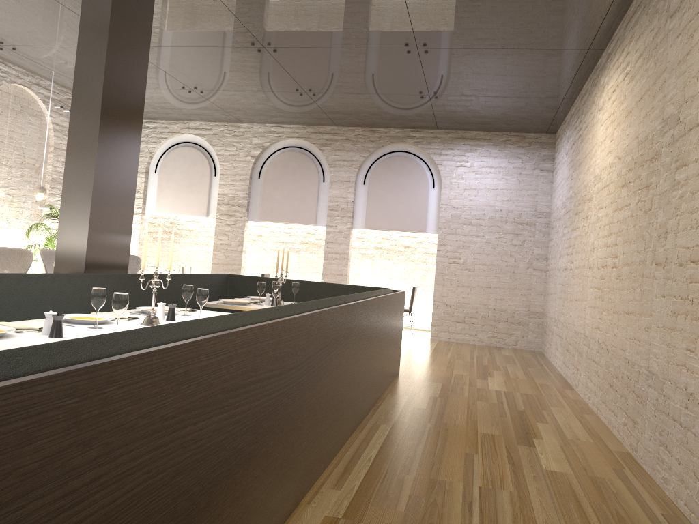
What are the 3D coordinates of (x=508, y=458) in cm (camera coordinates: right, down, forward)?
(109, 153, 416)

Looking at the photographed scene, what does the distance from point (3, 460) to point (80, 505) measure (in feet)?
0.97

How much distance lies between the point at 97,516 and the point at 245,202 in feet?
35.2

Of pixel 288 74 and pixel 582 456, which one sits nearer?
pixel 582 456

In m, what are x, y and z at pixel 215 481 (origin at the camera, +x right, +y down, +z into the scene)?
(-0.45, 0.81, 2.01)

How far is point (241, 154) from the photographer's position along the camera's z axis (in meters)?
12.0

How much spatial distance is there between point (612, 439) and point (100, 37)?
18.6 feet

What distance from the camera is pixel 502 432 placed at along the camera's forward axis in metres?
4.83

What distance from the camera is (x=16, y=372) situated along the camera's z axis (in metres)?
1.26

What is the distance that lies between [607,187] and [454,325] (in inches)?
210

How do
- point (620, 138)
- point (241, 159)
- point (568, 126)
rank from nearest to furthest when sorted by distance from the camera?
point (620, 138)
point (568, 126)
point (241, 159)

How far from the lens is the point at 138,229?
1232 cm

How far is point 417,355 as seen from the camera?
8777 mm

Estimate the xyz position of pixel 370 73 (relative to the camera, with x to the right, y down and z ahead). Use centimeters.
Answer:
(28, -223, 824)

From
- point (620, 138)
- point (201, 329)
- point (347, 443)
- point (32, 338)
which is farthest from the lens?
point (620, 138)

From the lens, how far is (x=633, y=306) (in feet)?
15.6

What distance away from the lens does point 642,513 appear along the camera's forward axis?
3.35 m

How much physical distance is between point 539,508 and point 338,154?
890cm

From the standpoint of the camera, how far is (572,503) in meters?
3.42

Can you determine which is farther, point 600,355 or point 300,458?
point 600,355

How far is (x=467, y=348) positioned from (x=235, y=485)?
837cm

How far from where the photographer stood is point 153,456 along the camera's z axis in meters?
1.59

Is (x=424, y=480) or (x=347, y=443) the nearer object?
(x=424, y=480)
